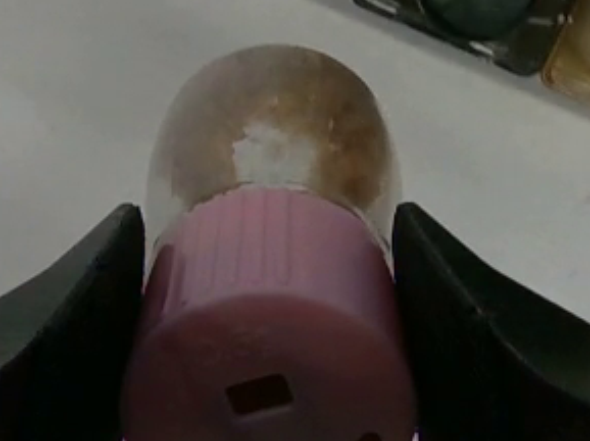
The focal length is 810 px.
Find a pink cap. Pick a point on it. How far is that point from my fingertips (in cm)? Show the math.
Where the fingertips would meet: pixel (272, 199), depth ≈ 14.9 cm
Pink cap: pixel (270, 417), depth ≈ 11.8 cm
Forward = object depth - fingertip depth = 11.8 - 14.9 = -3.1 cm
Right of the fingertips ≈ 0.0 cm
Down from the fingertips ≈ 2.9 cm
Distance = sqrt(forward^2 + right^2 + down^2) = sqrt((-3.1)^2 + 0.0^2 + 2.9^2) = 4.2 cm
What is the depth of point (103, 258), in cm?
11.1
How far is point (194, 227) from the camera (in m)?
0.13
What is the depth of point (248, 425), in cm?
11.9
